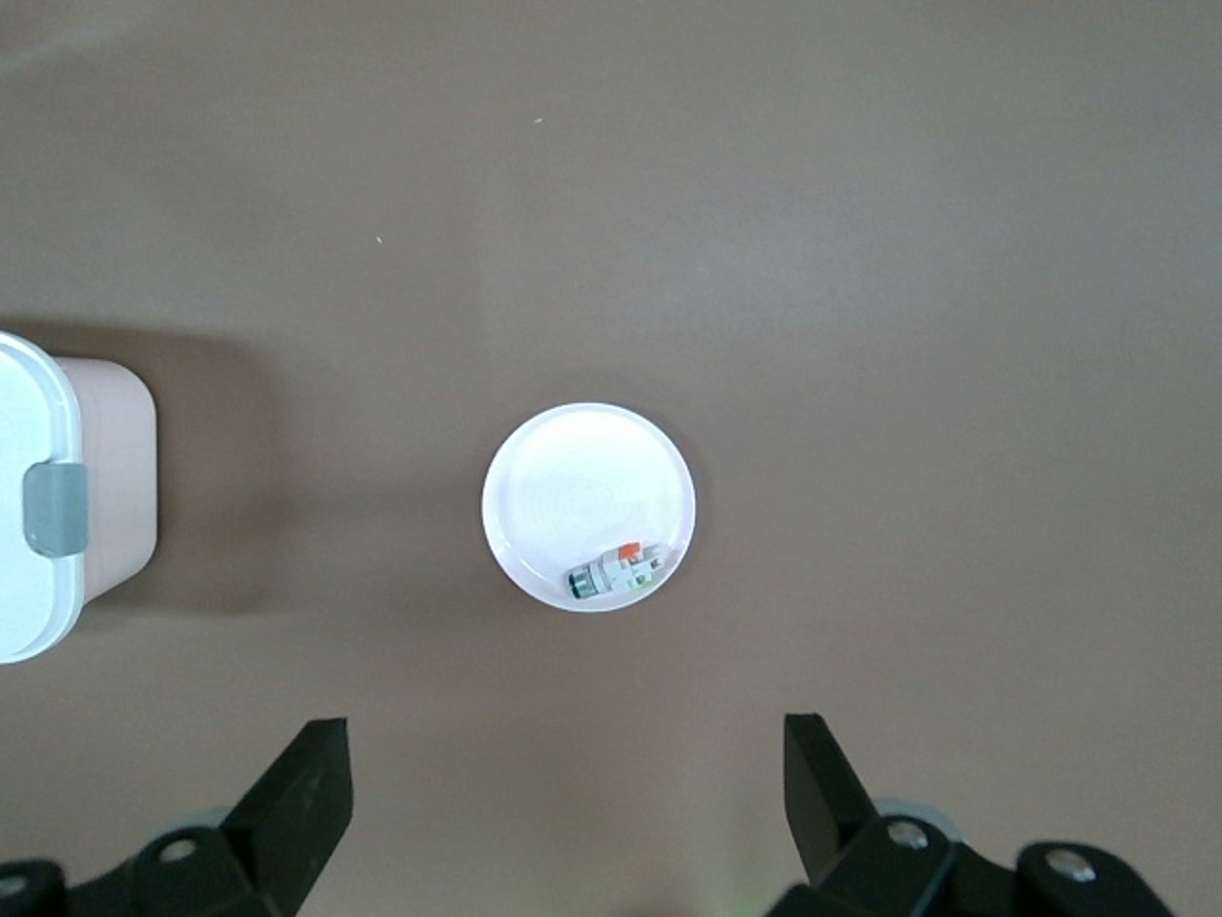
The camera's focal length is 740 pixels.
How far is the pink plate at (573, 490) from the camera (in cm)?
64.6
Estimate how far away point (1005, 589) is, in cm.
66.2
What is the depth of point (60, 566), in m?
0.516
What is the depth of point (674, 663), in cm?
67.7
